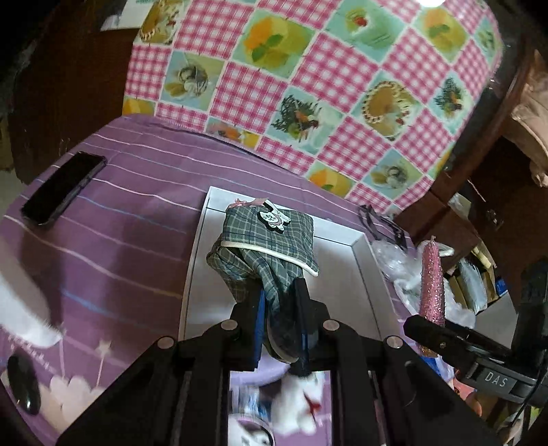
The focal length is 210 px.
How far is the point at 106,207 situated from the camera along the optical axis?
7.98 inches

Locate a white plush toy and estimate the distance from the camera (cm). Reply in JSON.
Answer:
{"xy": [298, 401], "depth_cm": 12.1}

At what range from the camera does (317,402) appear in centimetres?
12.9

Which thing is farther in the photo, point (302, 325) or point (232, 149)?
point (232, 149)

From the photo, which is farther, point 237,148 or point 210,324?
point 237,148

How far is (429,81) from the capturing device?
248 mm

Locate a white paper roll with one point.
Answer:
[21, 305]

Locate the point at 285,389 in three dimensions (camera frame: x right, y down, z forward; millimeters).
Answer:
(5, 125, 130)

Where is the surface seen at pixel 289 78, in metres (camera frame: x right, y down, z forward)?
(0.020, -0.272, 0.304)

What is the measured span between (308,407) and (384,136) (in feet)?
1.491

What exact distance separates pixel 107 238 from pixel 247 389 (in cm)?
21.6

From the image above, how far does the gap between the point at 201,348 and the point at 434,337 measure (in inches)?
5.82

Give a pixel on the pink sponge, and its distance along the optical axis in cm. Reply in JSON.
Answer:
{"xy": [432, 281], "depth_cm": 13.3}

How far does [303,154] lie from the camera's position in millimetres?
426

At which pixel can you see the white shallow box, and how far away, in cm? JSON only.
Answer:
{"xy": [368, 274], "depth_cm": 31.0}

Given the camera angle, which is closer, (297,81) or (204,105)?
(297,81)

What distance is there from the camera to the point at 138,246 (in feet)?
0.649

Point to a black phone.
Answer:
[63,187]

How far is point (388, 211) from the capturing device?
52.2 cm

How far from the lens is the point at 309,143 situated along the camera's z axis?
406 millimetres

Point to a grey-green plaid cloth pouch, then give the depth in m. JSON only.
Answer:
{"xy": [265, 240], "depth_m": 0.122}

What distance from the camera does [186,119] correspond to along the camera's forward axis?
1.211 ft

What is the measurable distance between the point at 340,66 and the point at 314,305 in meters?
0.381
